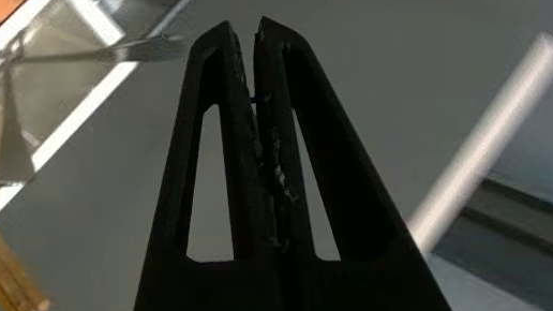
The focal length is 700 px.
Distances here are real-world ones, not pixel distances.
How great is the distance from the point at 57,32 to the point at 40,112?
0.160 ft

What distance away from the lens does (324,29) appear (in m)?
0.41

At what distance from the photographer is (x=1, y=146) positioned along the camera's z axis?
1.298ft

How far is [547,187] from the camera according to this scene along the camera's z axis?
64.3 centimetres

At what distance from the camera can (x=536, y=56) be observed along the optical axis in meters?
0.34

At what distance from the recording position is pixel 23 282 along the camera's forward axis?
0.35 m

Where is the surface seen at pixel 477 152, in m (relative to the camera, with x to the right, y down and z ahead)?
(0.086, -0.002, 0.318)

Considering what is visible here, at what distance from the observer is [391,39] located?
38.1 cm

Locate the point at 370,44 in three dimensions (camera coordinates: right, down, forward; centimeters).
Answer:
(4.9, -6.1, 38.4)

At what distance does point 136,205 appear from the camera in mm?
424

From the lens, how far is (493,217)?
0.73m

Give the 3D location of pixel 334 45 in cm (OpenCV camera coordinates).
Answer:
(3.1, -6.3, 39.7)

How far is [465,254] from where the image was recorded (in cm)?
75.5
